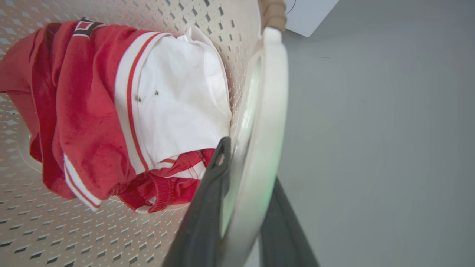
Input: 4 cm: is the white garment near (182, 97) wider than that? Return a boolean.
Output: true
